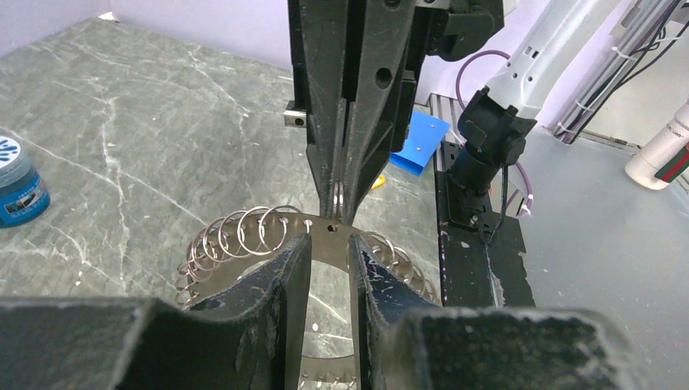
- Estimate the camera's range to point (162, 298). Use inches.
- 13.1in
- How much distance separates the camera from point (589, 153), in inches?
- 28.7in
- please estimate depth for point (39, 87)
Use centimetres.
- 51.0cm
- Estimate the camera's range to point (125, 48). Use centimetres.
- 63.6cm
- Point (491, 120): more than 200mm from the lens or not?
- yes
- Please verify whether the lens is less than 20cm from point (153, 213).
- no
